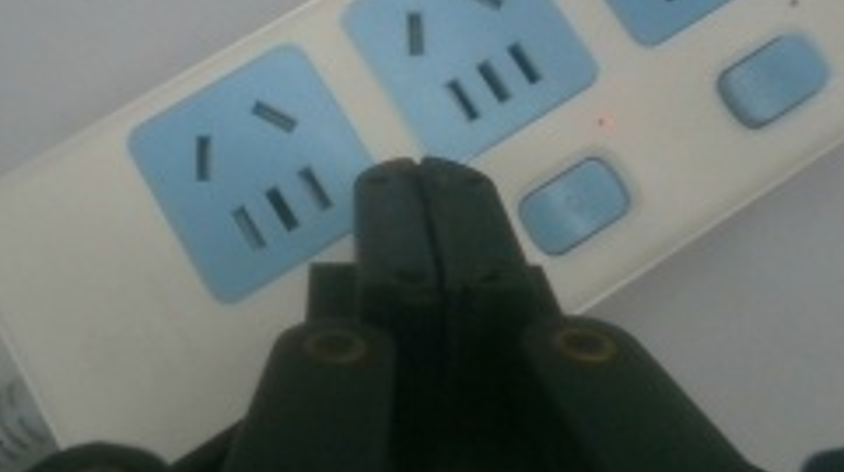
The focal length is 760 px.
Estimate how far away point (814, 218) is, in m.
0.158
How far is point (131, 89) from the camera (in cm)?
16.2
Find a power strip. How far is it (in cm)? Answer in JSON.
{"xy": [646, 29], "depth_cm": 13.3}
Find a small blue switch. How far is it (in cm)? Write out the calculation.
Pixel: (569, 211)
Endpoints: (534, 233), (618, 177)
Apparent size = √((618 - 534)² + (233 - 177)²) = 101 px
True size ≈ 1.7 cm
Distance from the camera = focal length × true size / apparent size = 760 × 1.7 / 101 = 12.8 cm
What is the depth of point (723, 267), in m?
0.156
